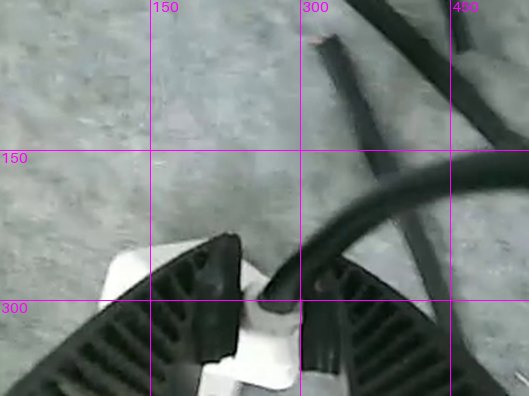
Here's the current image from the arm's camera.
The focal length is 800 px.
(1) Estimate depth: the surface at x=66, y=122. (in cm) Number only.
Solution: 19.2
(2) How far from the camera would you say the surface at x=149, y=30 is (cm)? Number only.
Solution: 17.8
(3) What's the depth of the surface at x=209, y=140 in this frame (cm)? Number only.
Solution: 18.2
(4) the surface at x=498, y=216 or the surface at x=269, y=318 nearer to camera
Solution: surface at x=269, y=318
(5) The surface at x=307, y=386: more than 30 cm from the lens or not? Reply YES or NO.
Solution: NO.
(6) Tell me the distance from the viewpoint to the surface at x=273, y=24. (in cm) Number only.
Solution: 16.9
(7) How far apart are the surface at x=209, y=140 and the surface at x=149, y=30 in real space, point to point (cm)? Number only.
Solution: 2.8
